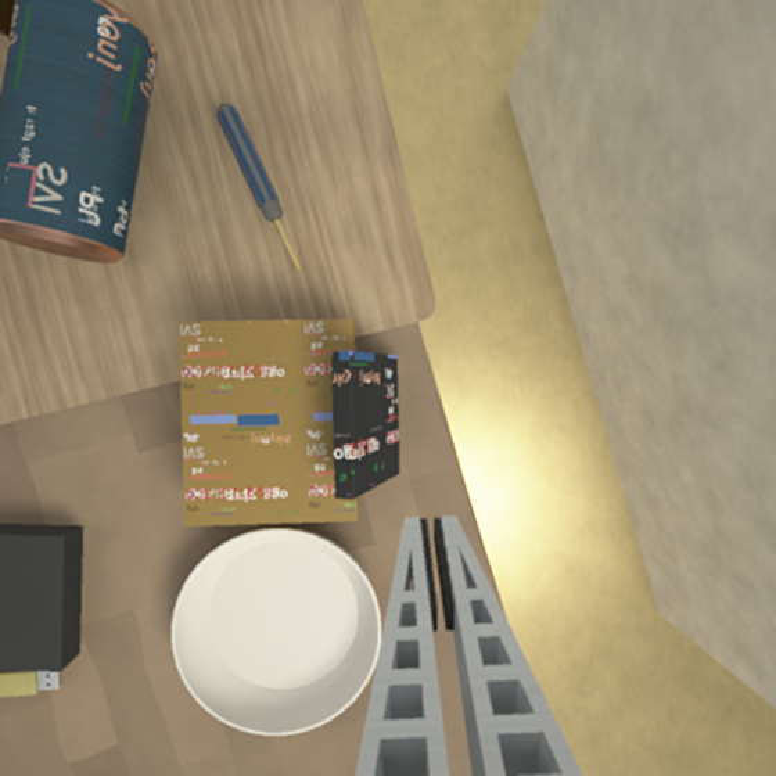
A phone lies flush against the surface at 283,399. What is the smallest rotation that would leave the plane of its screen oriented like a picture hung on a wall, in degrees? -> 90 degrees
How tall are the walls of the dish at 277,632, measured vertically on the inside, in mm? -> 22 millimeters
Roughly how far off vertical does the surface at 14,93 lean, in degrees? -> 67 degrees
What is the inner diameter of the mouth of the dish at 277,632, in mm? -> 116 millimeters
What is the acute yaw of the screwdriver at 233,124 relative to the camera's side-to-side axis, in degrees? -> 65 degrees
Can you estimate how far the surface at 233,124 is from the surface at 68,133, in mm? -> 89 millimeters
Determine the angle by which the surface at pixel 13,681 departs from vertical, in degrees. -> 88 degrees
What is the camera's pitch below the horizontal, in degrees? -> 88 degrees
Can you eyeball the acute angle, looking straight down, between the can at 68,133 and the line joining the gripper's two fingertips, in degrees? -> 78 degrees
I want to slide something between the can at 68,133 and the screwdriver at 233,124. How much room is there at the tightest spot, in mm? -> 35 millimeters
